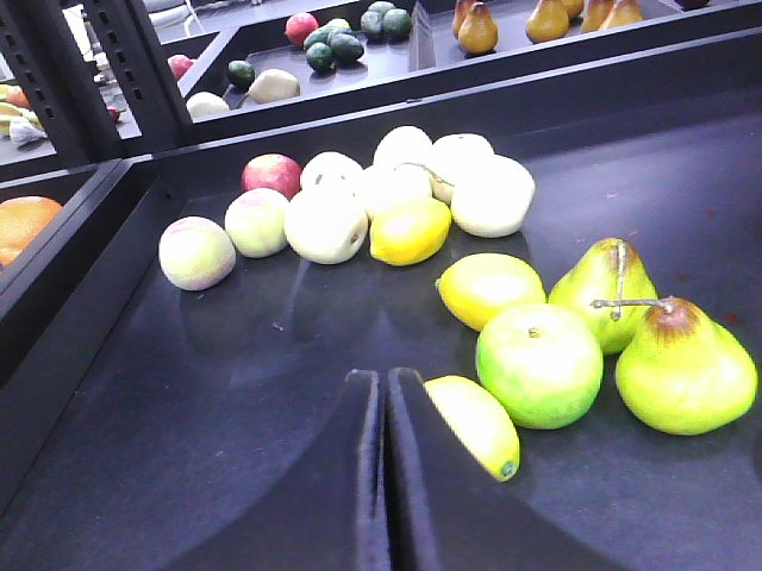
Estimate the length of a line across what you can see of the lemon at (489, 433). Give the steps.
Actual size ≈ 7.0 cm
Opposite edges: (442, 377), (517, 466)
Apparent size = sqrt((517 - 442)^2 + (466 - 377)^2) = 116 px
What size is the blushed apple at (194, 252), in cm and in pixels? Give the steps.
Actual size ≈ 7.4 cm
Opposite edges: (161, 269), (227, 236)
Apparent size = sqrt((227 - 161)^2 + (269 - 236)^2) = 74 px
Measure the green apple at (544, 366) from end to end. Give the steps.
Actual size ≈ 7.7 cm
Opposite edges: (476, 366), (601, 366)
Apparent size = 601 - 476 = 125 px
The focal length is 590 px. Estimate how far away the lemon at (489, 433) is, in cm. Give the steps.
Depth = focal length * actual size / apparent size = 590 * 7.0 / 116 = 35.6 cm
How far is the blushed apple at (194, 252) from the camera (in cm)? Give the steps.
Depth = focal length * actual size / apparent size = 590 * 7.4 / 74 = 59.0 cm
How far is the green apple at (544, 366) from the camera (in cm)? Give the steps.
Depth = focal length * actual size / apparent size = 590 * 7.7 / 125 = 36.3 cm
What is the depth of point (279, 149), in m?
0.806
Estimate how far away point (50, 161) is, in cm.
94.1
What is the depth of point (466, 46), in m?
1.135
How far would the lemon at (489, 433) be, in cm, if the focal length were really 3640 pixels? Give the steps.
Depth = focal length * actual size / apparent size = 3640 * 7.0 / 116 = 219.7 cm
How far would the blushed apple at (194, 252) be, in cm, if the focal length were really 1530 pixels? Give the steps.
Depth = focal length * actual size / apparent size = 1530 * 7.4 / 74 = 153.0 cm
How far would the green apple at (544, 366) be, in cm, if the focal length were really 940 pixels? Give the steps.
Depth = focal length * actual size / apparent size = 940 * 7.7 / 125 = 57.9 cm
